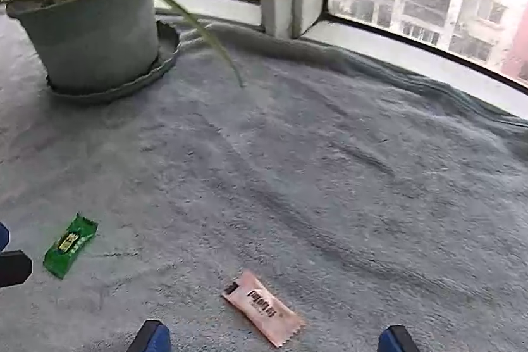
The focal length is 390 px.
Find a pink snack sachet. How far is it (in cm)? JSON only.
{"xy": [276, 322], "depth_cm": 22.5}
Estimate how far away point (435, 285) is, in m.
0.236
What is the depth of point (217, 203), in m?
0.275
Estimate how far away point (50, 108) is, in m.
0.345
